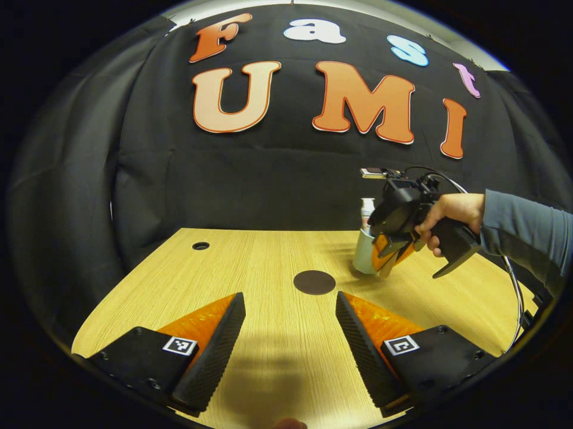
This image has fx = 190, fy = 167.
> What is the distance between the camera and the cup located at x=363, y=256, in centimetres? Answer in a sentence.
Relative to the camera, the cup located at x=363, y=256 sits at a depth of 41.0 cm.
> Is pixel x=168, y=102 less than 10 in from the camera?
no
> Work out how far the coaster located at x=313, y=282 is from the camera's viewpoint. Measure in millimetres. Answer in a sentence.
In this image, the depth of the coaster located at x=313, y=282 is roughly 420 mm.
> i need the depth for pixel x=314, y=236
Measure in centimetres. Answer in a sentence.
Pixel x=314, y=236 has a depth from the camera of 67.8 cm.
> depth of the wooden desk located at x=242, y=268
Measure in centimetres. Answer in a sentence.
Looking through the camera, the wooden desk located at x=242, y=268 is about 46.6 cm away.
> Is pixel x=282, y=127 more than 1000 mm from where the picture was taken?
no
